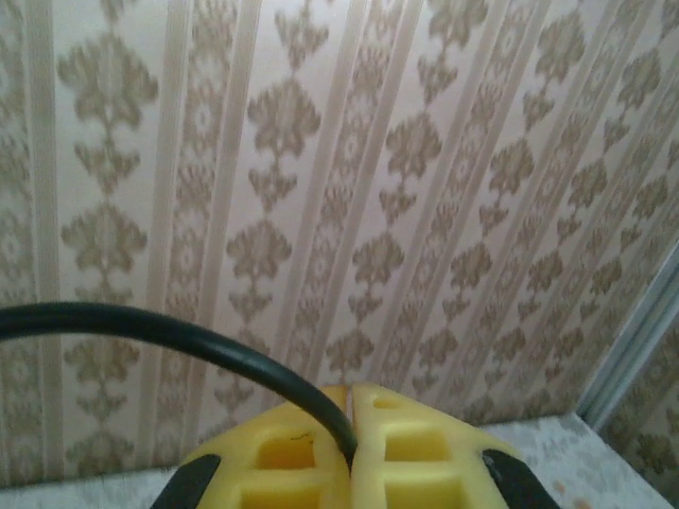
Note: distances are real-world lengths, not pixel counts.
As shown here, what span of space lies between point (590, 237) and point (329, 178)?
16.65 inches

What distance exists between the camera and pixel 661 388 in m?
0.720

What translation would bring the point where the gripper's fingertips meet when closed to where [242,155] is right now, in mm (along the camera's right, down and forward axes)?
(-94, -126, 285)

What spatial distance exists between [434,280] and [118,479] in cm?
44.4

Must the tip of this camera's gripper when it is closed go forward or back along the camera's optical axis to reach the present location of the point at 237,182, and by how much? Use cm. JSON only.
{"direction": "forward", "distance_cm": 29.5}

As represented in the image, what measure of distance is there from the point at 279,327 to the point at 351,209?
0.161m

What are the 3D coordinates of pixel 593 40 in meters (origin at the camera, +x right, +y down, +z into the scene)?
(0.277, -0.237, 0.452)

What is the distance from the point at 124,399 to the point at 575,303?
2.162 feet

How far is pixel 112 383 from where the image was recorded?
438mm

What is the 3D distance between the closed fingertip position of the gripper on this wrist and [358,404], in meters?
0.014

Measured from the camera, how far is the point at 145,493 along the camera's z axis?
0.465m

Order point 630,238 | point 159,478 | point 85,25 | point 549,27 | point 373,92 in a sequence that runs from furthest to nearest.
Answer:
point 630,238, point 159,478, point 549,27, point 373,92, point 85,25

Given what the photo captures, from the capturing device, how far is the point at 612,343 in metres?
0.764

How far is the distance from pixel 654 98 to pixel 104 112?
0.623 m

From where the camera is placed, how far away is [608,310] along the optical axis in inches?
27.84

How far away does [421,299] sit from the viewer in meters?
0.541

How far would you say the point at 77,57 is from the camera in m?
0.304

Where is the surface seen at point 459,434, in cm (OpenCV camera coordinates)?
(1.9, 3.0, 6.8)

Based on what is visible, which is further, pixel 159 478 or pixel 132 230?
pixel 159 478

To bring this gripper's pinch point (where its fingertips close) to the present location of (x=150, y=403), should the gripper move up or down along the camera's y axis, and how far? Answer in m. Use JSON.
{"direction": "down", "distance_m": 0.134}

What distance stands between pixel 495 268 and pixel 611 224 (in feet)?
0.664

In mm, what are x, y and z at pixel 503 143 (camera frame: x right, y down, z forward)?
(185, -128, 474)

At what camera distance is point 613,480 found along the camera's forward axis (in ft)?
2.176

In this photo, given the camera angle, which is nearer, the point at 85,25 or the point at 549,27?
the point at 85,25

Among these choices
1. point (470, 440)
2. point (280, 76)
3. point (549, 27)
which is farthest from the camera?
point (549, 27)

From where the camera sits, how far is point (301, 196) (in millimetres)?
418
